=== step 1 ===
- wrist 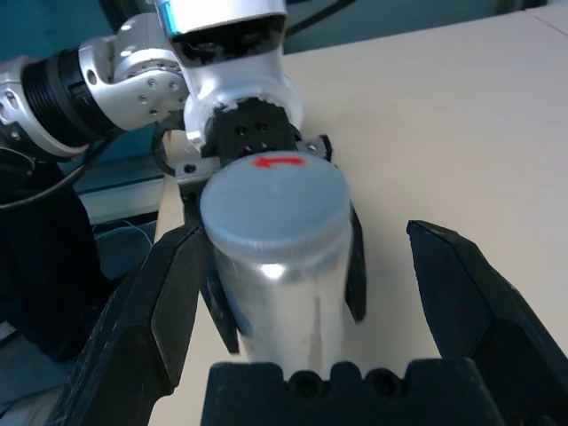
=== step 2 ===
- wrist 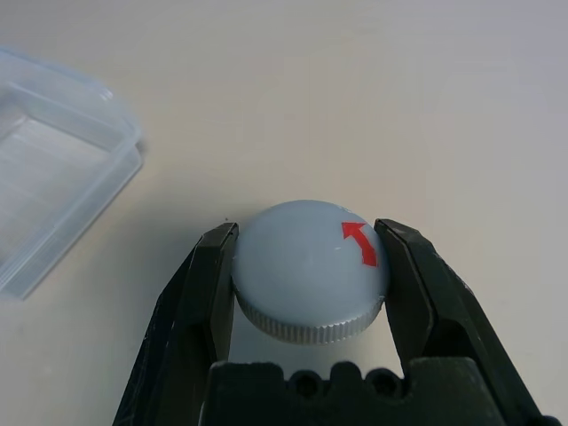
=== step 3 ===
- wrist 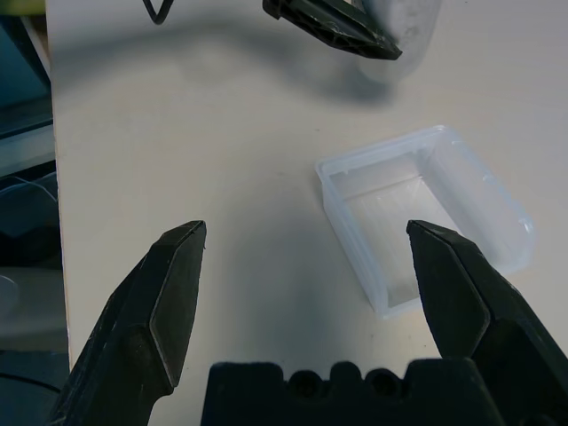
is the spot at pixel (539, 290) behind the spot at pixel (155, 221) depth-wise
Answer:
nope
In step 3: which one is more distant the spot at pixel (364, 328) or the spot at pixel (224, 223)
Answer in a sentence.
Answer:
Between the spot at pixel (364, 328) and the spot at pixel (224, 223), the object deeper in the scene is the spot at pixel (224, 223).
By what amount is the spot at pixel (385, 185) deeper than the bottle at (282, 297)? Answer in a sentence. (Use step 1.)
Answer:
Compared with the bottle at (282, 297), the spot at pixel (385, 185) is farther from the lens by 24.8 cm.
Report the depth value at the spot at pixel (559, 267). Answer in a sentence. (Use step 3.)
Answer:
The z-distance from the camera to the spot at pixel (559, 267) is 22.9 cm.
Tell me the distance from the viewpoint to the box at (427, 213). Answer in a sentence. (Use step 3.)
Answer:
The z-distance from the camera to the box at (427, 213) is 26.1 cm.
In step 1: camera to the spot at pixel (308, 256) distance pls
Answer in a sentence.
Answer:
Relative to the camera, the spot at pixel (308, 256) sits at a depth of 11.7 cm.
